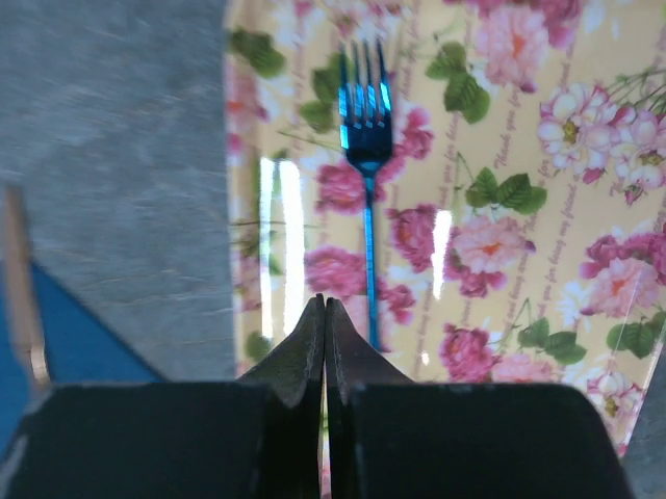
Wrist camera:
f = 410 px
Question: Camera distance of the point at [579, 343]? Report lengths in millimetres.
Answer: Roughly 213 millimetres from the viewpoint.

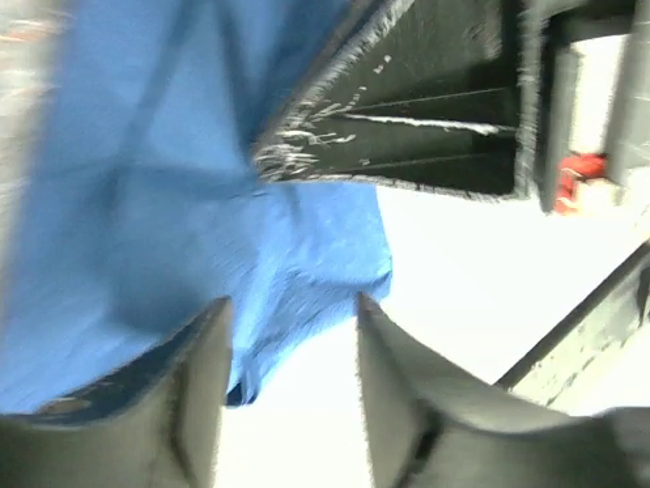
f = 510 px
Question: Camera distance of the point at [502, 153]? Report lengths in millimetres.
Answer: Roughly 134 millimetres from the viewpoint.

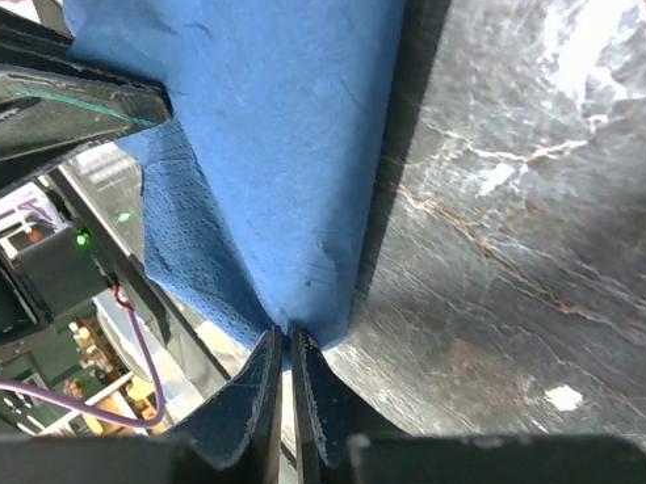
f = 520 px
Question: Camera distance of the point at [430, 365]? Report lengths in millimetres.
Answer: Roughly 123 millimetres from the viewpoint.

